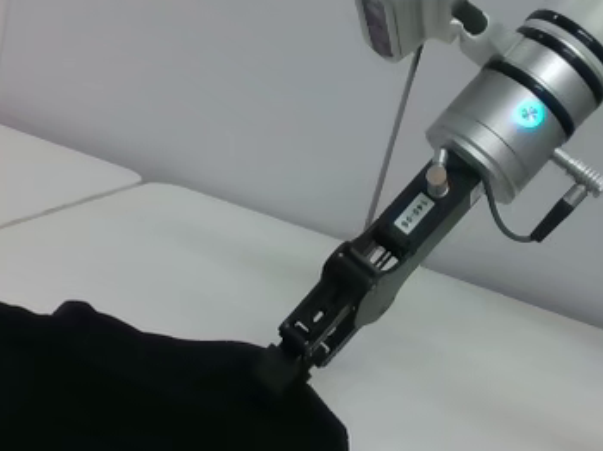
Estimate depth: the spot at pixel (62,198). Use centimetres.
76.3 centimetres
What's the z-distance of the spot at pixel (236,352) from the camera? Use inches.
22.4 inches
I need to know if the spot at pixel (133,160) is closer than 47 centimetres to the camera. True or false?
False
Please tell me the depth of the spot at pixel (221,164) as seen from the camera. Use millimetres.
868 millimetres
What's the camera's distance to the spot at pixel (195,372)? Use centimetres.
53.1 centimetres
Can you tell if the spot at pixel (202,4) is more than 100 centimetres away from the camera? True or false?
False
